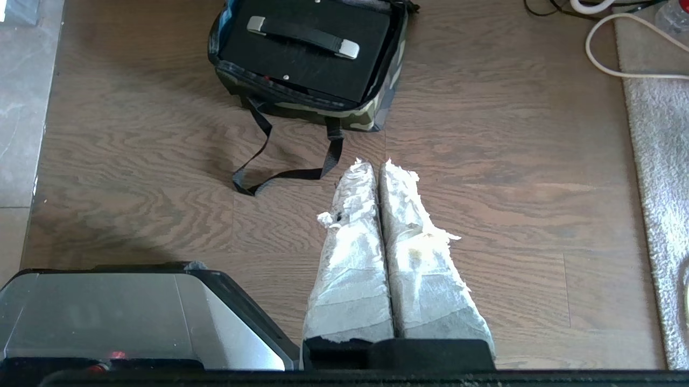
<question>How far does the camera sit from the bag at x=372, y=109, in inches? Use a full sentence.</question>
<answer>In this image, the depth of the bag at x=372, y=109 is roughly 23 inches.</answer>
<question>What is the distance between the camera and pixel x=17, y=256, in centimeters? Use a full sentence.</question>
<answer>The distance between the lens and pixel x=17, y=256 is 69 centimeters.</answer>
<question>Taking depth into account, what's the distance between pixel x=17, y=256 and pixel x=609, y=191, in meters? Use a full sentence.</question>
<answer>Measured in 3D, the distance from pixel x=17, y=256 to pixel x=609, y=191 is 1.15 meters.</answer>
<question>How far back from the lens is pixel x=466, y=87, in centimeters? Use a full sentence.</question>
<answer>Seen from the camera, pixel x=466, y=87 lies at a depth of 69 centimeters.</answer>
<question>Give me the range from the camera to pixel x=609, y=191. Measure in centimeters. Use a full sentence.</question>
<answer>The camera is separated from pixel x=609, y=191 by 64 centimeters.</answer>
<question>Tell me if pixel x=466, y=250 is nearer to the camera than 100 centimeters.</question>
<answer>yes</answer>
